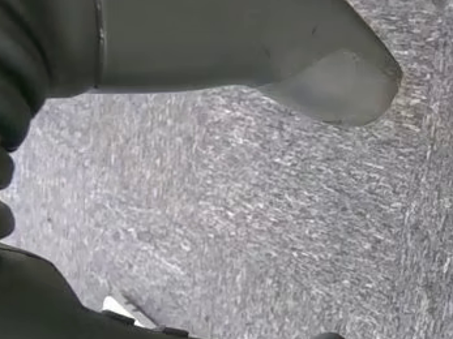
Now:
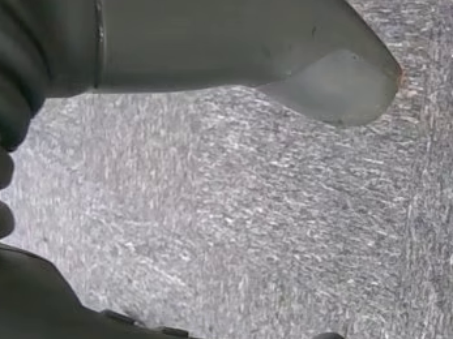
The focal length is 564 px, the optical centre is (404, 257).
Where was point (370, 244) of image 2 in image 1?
[366, 247]
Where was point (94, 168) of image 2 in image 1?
[101, 153]
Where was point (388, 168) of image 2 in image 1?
[387, 174]
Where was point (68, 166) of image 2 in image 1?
[75, 148]
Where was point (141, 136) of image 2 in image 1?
[148, 124]
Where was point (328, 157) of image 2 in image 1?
[330, 158]
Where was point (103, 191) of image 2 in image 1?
[108, 175]
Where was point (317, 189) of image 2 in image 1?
[318, 189]
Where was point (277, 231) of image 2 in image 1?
[276, 228]
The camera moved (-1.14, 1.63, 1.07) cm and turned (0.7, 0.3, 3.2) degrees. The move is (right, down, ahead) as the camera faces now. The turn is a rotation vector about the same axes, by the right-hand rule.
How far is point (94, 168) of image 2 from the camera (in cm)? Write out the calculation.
Match in image 1: (101, 153)
Lens distortion: small
With the camera's turn undone = (101, 153) rotated by (-0.7, -0.3, -3.2) degrees = (93, 177)
Disparity in y = 177 − 168 = 9 px, too small to triangulate
Depth by eye ≈ 126.5 cm
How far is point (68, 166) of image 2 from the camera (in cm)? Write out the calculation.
Match in image 1: (75, 148)
Lens distortion: small
With the camera's turn undone = (75, 148) rotated by (-0.7, -0.3, -3.2) degrees = (66, 173)
Disparity in y = 173 − 166 = 7 px, too small to triangulate
Depth by eye ≈ 134.8 cm
